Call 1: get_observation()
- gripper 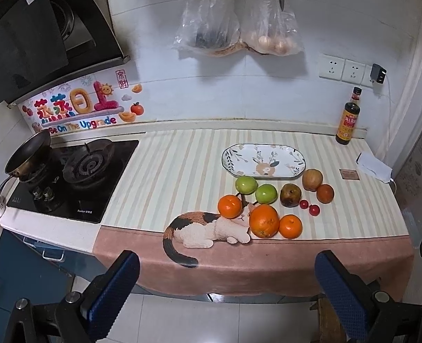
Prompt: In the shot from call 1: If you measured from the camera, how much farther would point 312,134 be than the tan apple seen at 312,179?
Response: ~22.6 cm.

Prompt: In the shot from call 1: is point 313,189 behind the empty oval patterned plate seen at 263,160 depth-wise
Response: No.

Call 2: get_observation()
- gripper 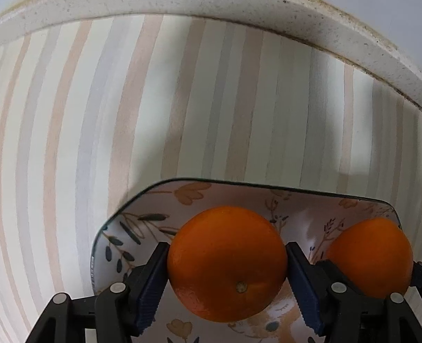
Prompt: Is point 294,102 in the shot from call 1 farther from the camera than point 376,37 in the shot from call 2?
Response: Yes.

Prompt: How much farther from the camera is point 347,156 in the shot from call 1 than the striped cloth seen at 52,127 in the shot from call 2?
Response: 56.6 cm.

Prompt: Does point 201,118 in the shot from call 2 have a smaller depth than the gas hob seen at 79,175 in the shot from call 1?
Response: Yes.

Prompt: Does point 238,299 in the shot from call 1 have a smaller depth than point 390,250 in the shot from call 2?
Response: No.

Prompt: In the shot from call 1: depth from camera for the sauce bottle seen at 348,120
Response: ~67.0 cm.

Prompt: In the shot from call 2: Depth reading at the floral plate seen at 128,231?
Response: ~12.2 cm.

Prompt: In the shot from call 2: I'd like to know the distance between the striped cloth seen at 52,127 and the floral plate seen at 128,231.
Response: ~10.6 cm.

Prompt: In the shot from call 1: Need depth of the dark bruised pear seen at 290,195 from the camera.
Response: ~54.3 cm.

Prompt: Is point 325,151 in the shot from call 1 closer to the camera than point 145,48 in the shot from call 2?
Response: No.

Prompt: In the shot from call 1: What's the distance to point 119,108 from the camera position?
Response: ~84.3 cm.

